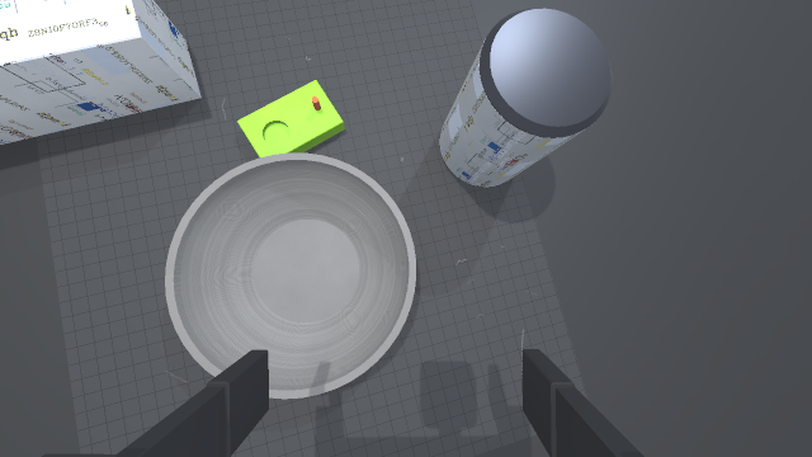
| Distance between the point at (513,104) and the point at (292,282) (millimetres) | 192 |
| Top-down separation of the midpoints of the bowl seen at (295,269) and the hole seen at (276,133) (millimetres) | 106 |
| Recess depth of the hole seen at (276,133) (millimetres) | 4 |
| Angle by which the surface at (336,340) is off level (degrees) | 40 |
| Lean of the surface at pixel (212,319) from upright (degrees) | 41 |
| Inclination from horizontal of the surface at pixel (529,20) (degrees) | 0 |
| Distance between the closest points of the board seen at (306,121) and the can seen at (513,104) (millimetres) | 79 |
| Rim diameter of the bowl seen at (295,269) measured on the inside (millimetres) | 148 |
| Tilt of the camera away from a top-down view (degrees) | 9 |
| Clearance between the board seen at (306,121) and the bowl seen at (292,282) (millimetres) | 17 |
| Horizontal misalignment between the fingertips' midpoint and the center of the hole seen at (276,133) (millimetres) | 170 |
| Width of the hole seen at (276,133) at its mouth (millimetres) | 20 |
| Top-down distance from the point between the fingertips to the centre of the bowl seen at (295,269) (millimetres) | 74 |
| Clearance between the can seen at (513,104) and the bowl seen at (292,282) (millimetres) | 60 |
